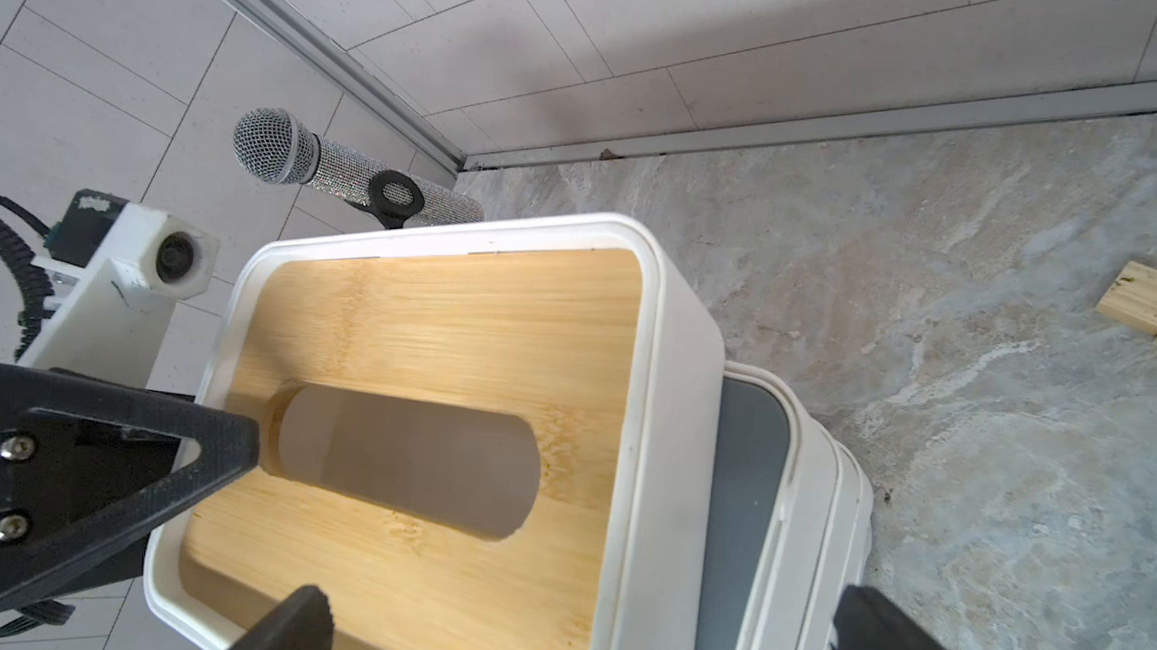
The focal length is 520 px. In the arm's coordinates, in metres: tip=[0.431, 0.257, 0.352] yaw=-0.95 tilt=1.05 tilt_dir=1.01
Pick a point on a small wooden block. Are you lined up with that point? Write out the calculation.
Small wooden block: pixel (1147, 293)
Going straight down, the gripper lands at: (650, 607)
Offset right in the picture ≈ 0.192 m
Offset up in the picture ≈ 0.158 m
Picture right, in the arm's axes = (cos(yaw), sin(yaw)) = (cos(-0.95), sin(-0.95)) = (0.582, -0.813)
Picture up, in the arm's axes = (-sin(yaw), cos(yaw)) = (0.813, 0.582)
Move = offset right * picture right + offset up * picture up = 0.192 * (0.582, -0.813) + 0.158 * (0.813, 0.582) = (0.240, -0.064) m
Goal = tip + move = (0.431, 0.257) + (0.240, -0.064) = (0.671, 0.193) m
Length of the move = sqrt(0.240^2 + (-0.064)^2) = 0.248 m
Lined up (within 0.02 m)? 0.248 >= 0.02, so no
